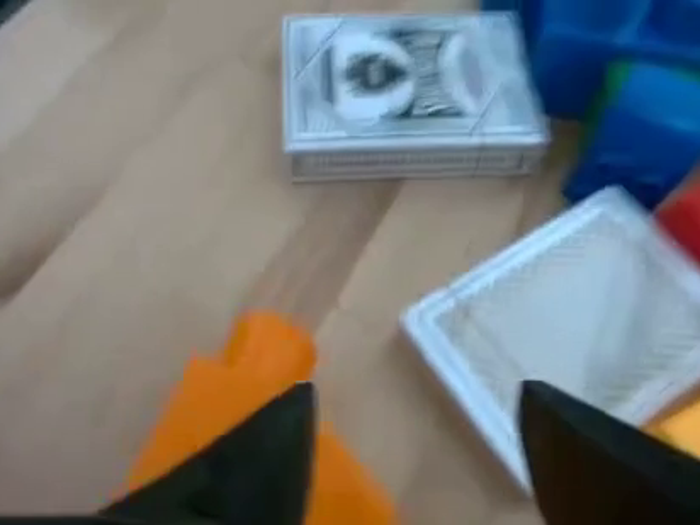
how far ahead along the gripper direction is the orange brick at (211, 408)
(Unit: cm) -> 3 cm
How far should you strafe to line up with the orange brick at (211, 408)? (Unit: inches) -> 2 in to the left
